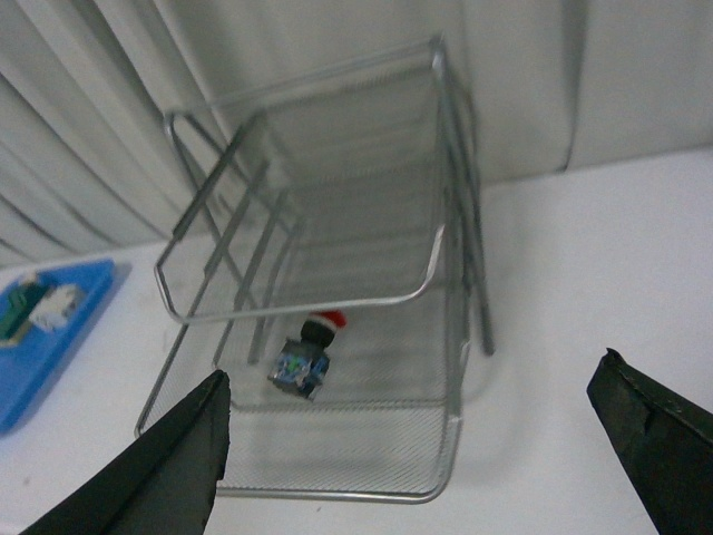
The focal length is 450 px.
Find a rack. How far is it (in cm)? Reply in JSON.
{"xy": [332, 177], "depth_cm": 60.2}
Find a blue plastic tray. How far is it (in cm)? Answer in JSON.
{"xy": [28, 362], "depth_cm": 68.7}
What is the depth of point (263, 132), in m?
0.559
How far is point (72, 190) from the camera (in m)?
0.696
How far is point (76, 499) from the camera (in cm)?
6.3
